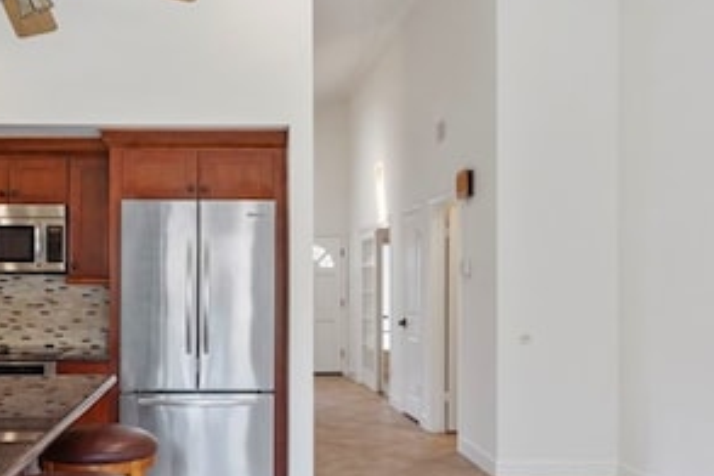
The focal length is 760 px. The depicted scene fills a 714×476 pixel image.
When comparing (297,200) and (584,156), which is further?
(584,156)

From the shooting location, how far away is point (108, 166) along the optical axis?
4901 mm

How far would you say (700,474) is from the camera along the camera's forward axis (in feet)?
14.9

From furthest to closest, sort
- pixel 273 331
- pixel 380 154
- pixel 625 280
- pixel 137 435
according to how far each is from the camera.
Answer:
1. pixel 380 154
2. pixel 625 280
3. pixel 273 331
4. pixel 137 435

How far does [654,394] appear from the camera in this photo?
5.00 m

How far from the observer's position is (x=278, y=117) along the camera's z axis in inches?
181

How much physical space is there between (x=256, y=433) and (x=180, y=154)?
1.74 m

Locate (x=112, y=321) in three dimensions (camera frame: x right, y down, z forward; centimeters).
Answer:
(-147, 50, 438)

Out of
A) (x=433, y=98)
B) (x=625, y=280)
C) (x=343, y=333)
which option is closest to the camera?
(x=625, y=280)

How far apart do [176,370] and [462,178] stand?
2.73 meters

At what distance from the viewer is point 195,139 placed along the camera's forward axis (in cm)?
456

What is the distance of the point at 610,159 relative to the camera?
551cm

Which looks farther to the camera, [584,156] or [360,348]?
[360,348]

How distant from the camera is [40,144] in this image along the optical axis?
4796mm

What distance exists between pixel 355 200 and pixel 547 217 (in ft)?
17.7

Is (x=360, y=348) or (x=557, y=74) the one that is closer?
(x=557, y=74)

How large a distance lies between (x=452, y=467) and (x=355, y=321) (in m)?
5.12

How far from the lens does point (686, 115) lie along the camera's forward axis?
4829 mm

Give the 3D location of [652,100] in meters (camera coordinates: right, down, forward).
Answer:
(1.78, -0.82, 5.15)

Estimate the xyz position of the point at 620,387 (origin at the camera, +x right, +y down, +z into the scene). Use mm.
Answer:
(1742, 1028, 5379)

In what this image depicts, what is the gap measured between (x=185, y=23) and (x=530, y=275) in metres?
2.81

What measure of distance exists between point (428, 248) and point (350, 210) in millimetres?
4021

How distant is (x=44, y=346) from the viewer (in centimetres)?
495
